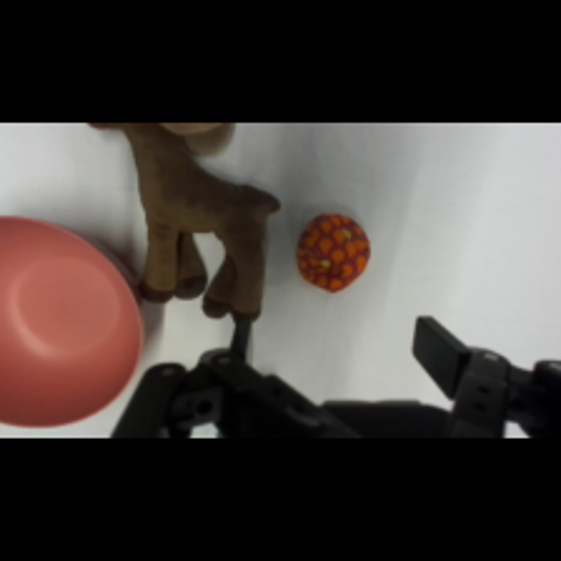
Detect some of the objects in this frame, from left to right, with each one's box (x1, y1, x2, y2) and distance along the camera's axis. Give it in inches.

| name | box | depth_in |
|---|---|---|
| pink bowl | [0, 218, 143, 428] | 11.6 |
| brown plush toy | [90, 123, 280, 321] | 9.0 |
| orange patterned ball | [298, 215, 371, 293] | 9.8 |

